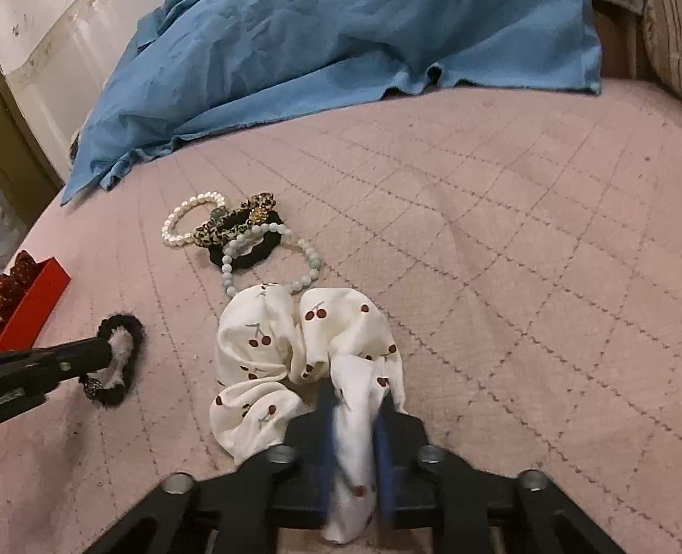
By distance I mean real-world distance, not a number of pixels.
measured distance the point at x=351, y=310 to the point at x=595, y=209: 6 inches
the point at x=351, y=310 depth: 5 inches
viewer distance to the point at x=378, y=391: 4 inches
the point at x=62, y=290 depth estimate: 11 inches
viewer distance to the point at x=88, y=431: 6 inches
